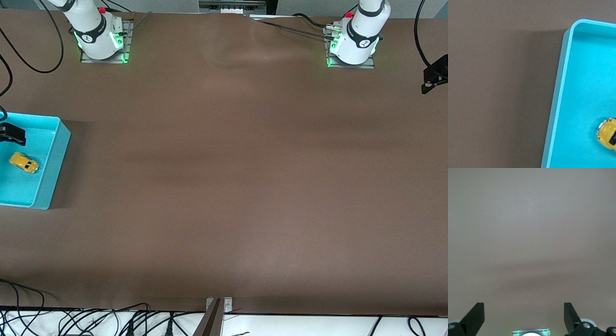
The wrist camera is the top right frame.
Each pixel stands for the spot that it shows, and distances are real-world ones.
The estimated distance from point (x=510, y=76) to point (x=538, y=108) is 6.6cm.
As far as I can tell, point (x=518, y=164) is 51.1cm from the camera.
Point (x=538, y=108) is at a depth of 50.0cm.
